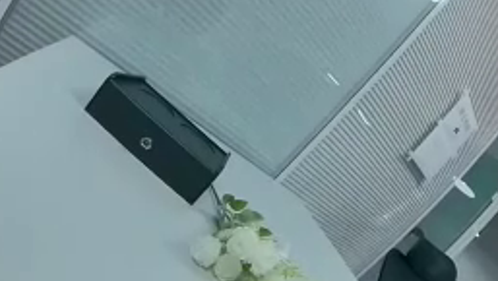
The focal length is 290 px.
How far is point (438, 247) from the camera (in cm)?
213.8
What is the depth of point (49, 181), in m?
0.275
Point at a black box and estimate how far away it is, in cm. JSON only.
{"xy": [124, 105], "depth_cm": 43.9}
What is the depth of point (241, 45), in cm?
88.5
